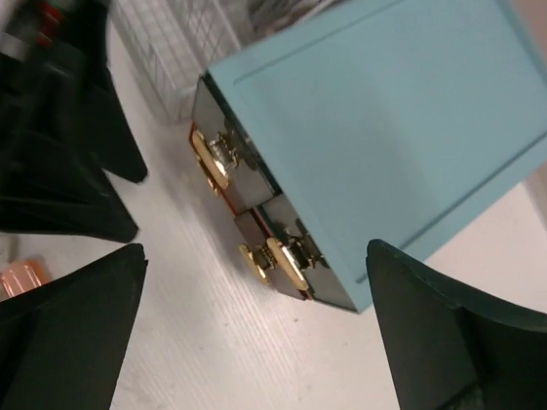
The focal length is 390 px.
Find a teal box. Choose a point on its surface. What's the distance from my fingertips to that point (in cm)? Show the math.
Where the fingertips would meet: at (255, 251), depth ≈ 14.9 cm
Teal box: at (394, 111), depth ≈ 24.2 cm
Forward = object depth - fingertip depth = 24.2 - 14.9 = 9.3 cm
Right of the fingertips ≈ 8.4 cm
Down from the fingertips ≈ -7.6 cm
Distance = sqrt(forward^2 + right^2 + down^2) = sqrt(9.3^2 + 8.4^2 + (-7.6)^2) = 14.7 cm
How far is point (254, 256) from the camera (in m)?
0.31
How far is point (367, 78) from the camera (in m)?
0.24
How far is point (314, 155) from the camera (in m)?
0.22
